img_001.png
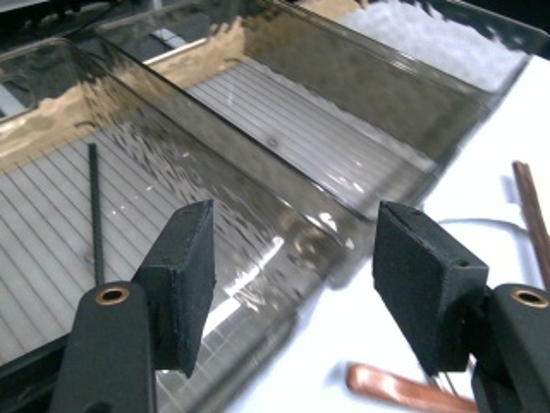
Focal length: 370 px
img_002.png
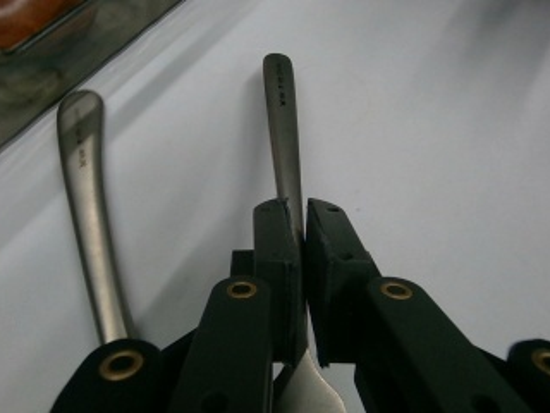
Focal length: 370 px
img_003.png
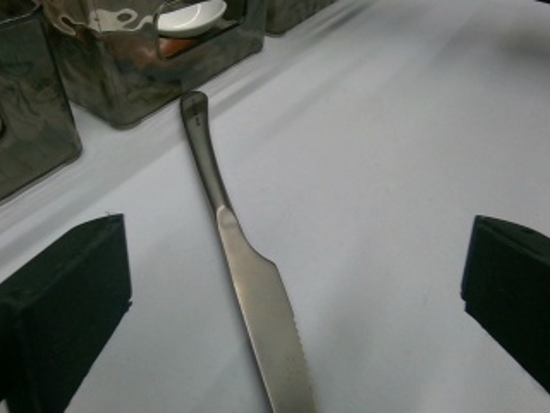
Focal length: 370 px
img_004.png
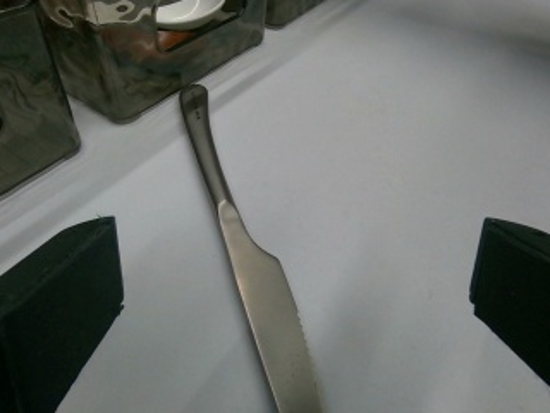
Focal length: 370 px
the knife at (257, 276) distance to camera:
16 centimeters.
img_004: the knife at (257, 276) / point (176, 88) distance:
14 centimeters.
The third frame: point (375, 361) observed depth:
15 centimeters.
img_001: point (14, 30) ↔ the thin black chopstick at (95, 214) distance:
180 centimeters.
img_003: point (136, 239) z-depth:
17 centimeters.
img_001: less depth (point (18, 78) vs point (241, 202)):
Point (241, 202).
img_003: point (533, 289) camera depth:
7 centimeters.
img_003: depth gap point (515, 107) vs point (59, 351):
22 centimeters.
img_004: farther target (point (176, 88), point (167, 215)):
Point (176, 88).
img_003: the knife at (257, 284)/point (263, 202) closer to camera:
The knife at (257, 284).
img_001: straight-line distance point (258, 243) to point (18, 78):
21 centimeters.
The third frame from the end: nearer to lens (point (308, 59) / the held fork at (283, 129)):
The held fork at (283, 129).
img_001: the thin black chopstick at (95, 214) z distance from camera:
26 centimeters.
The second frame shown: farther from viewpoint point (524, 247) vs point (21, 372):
Point (524, 247).
